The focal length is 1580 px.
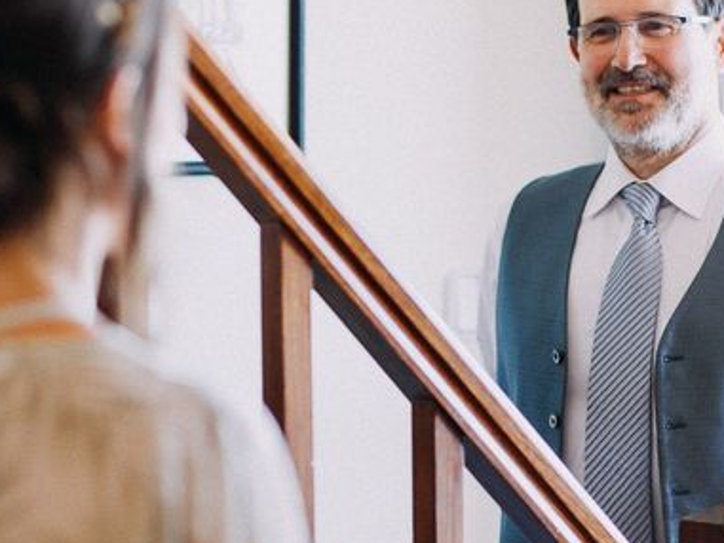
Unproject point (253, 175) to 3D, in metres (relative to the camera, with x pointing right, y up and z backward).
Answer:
(-0.09, 0.08, -1.24)

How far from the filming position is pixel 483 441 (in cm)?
138

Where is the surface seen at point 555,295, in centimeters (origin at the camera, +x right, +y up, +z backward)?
(28, -3, -229)

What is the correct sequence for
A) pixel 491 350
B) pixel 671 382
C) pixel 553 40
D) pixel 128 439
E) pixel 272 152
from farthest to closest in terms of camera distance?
pixel 553 40 → pixel 491 350 → pixel 671 382 → pixel 272 152 → pixel 128 439

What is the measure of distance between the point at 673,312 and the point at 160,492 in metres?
1.51

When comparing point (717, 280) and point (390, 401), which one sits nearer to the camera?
point (717, 280)

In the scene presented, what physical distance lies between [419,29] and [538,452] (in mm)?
1703

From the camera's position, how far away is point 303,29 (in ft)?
9.32

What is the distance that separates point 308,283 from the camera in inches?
50.5

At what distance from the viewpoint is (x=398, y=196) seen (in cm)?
299

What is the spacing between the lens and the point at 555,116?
10.3 feet

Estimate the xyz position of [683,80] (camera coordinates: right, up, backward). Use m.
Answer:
(0.46, 0.27, -2.27)

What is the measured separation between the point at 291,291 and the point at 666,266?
108 centimetres

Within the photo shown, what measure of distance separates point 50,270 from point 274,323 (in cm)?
50

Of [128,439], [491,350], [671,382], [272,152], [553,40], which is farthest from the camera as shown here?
[553,40]

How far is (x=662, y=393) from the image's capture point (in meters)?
2.14

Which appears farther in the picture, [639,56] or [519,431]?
[639,56]

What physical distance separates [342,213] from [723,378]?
0.97 metres

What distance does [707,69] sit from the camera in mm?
2304

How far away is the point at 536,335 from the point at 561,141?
3.09 ft

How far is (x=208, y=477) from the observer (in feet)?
2.53

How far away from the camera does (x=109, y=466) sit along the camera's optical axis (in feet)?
2.46

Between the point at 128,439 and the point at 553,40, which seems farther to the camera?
the point at 553,40
